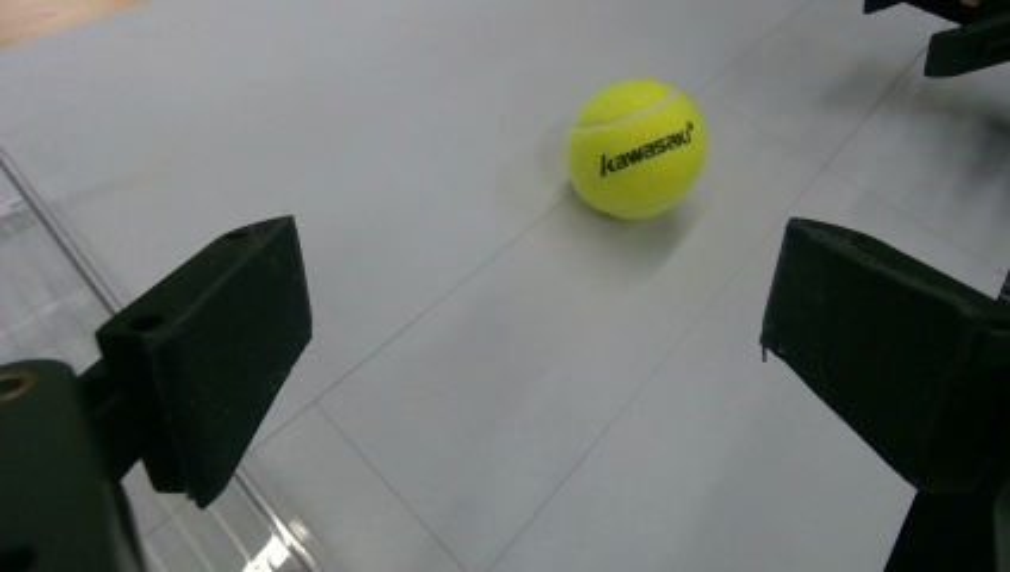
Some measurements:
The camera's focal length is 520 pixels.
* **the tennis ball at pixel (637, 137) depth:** 22.6 centimetres
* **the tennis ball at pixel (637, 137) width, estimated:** 6.3 centimetres
